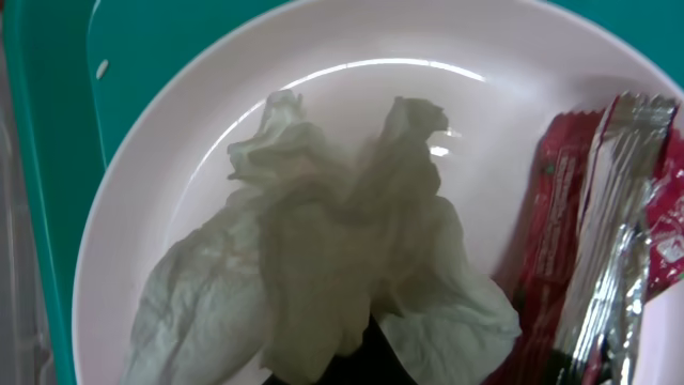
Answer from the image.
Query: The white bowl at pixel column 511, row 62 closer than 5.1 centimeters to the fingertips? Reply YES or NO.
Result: NO
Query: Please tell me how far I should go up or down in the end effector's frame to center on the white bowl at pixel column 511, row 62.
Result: 6.2 centimeters up
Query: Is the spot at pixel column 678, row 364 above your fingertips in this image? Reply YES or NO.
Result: NO
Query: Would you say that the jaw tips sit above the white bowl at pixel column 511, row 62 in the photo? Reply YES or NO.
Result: NO
